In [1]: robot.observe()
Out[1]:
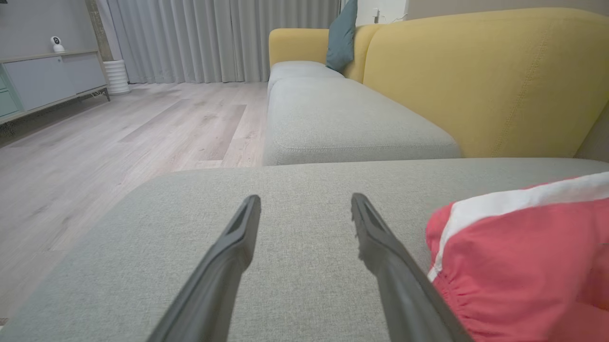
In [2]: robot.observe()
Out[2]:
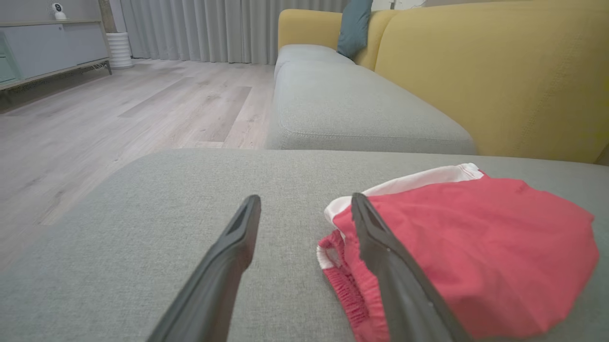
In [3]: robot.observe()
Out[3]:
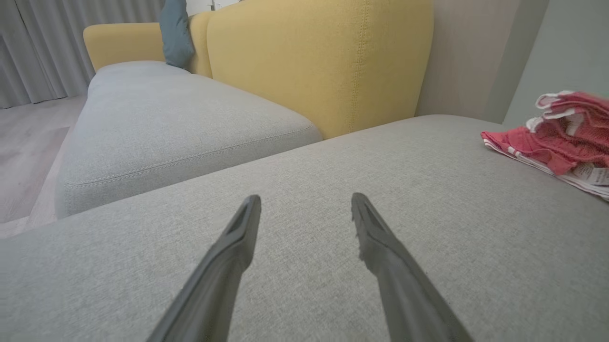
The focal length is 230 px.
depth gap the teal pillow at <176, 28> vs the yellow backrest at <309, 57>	0.760 metres
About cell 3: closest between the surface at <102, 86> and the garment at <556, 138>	the garment at <556, 138>
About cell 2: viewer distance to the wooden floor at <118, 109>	1.533 metres
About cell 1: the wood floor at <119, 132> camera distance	1.615 metres
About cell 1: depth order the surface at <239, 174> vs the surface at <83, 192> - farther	the surface at <83, 192>
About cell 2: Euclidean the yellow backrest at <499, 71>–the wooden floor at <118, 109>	2.022 metres
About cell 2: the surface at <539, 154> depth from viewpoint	0.558 metres
